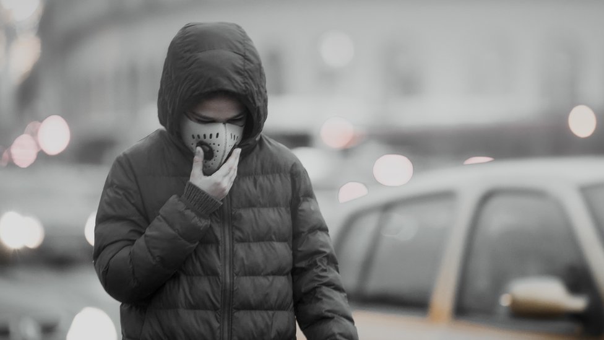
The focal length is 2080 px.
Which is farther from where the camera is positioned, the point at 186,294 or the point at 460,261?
the point at 460,261

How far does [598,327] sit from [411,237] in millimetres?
1761

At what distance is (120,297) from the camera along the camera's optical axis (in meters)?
5.03

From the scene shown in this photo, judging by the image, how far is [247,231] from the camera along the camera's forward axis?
507 centimetres

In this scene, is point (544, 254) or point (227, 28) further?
point (544, 254)

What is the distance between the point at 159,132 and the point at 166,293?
1.82ft

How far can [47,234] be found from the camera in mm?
21750

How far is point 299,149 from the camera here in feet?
139

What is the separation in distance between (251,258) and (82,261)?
16.5 m

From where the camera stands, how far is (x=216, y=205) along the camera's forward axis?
16.3ft

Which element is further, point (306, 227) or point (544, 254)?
point (544, 254)

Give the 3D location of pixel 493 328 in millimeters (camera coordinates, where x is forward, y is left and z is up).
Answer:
(6852, -630, -521)

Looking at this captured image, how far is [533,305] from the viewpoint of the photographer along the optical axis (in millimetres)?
6473

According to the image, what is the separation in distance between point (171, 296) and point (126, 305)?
0.26m

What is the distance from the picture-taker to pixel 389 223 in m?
8.27

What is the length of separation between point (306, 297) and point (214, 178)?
0.46m

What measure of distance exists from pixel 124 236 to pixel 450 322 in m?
2.28

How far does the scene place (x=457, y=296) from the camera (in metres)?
7.23

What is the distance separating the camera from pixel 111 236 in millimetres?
5070

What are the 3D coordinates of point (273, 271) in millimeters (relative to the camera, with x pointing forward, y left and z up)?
(5070, 70, -247)

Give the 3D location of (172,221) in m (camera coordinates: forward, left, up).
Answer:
(4.93, 0.31, -0.12)
